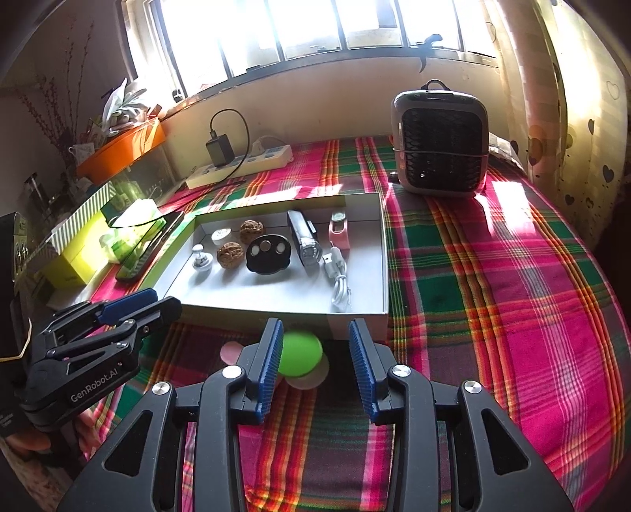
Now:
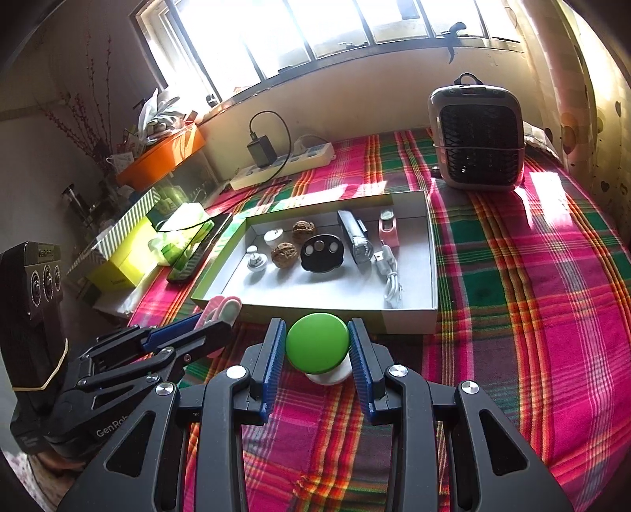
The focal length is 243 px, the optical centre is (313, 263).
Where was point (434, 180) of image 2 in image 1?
[391, 185]
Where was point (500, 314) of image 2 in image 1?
[457, 320]
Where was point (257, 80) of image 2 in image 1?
[224, 77]
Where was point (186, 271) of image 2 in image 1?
[134, 270]
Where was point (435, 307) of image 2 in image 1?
[386, 312]
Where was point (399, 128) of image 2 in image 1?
[361, 134]
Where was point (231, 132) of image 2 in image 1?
[192, 129]
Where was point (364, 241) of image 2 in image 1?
[312, 242]
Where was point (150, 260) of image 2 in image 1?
[101, 257]
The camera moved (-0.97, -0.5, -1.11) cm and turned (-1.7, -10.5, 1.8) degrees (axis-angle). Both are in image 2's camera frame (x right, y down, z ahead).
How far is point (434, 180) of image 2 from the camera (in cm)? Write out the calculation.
In image 1: (391, 185)
Lens distortion: too large to triangulate
Depth by eye: about 29.5 cm
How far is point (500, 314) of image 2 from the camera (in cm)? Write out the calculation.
In image 1: (457, 320)
Lens distortion: too large to triangulate
Depth by eye: about 14.8 cm
